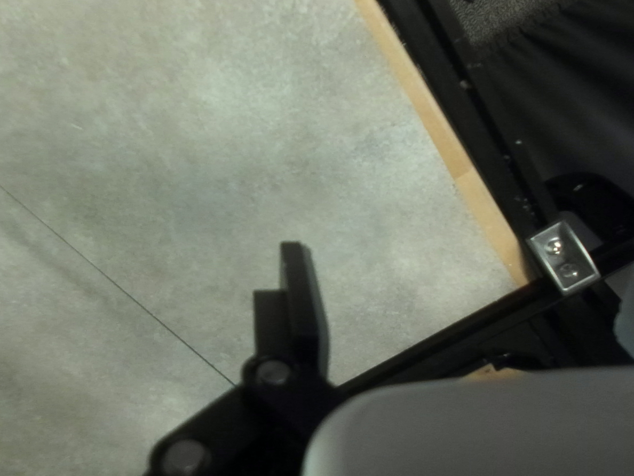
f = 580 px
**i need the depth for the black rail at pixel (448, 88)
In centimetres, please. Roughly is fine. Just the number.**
25

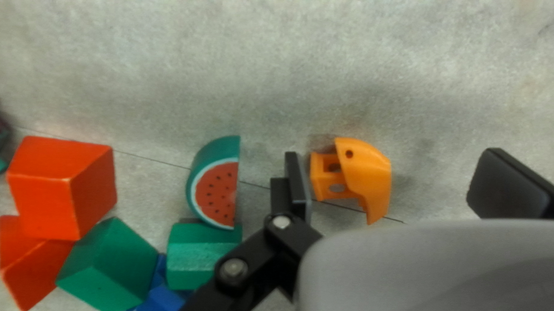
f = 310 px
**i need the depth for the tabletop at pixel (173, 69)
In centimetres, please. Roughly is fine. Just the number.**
14

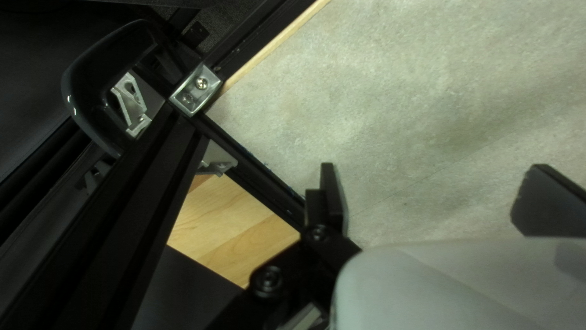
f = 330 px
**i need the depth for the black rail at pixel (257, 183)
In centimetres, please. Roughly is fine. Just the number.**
27

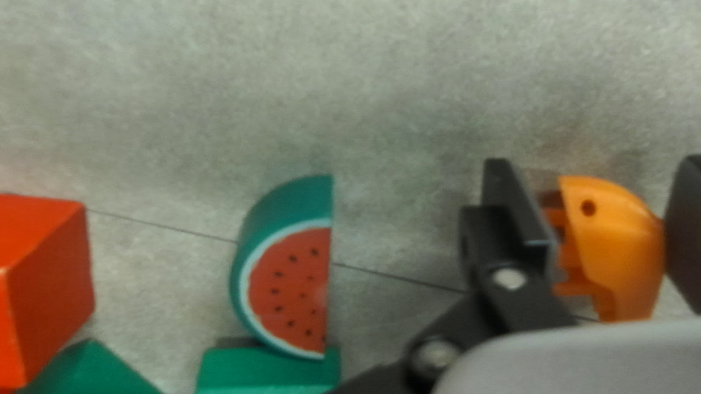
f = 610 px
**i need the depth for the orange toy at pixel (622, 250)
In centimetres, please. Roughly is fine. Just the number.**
15

